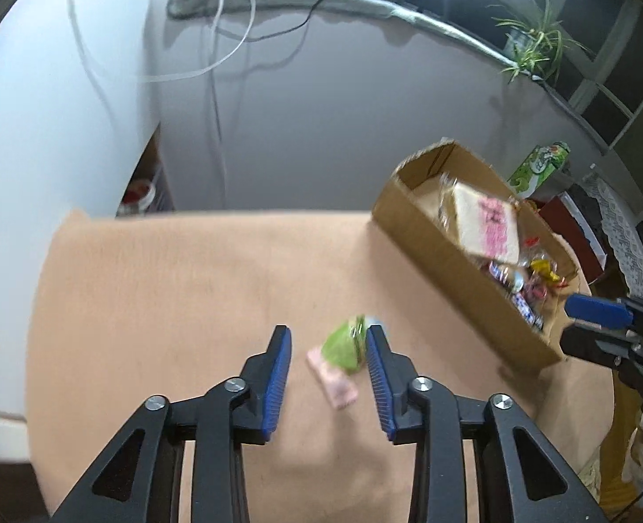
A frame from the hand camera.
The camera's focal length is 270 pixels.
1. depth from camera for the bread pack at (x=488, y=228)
253 millimetres
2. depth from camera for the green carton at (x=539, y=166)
649 millimetres
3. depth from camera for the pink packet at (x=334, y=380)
190 millimetres
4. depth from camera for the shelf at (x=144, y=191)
527 millimetres
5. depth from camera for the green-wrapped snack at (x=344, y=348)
190 millimetres
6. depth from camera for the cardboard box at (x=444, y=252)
221 millimetres
